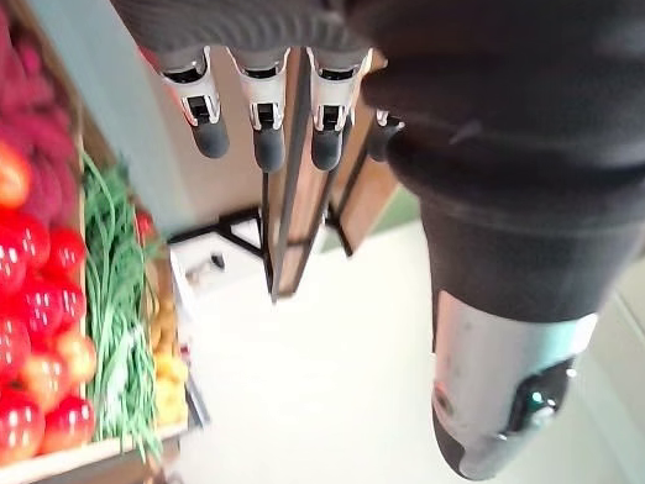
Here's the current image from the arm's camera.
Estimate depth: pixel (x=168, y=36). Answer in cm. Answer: 8.7 centimetres
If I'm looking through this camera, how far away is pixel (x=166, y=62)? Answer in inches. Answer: 4.0 inches
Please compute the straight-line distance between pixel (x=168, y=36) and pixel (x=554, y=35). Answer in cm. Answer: 7.9 centimetres
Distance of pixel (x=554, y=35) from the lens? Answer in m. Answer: 0.045 metres
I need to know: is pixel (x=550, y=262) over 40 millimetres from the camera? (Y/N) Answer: Y
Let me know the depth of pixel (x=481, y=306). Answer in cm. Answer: 7.6 centimetres
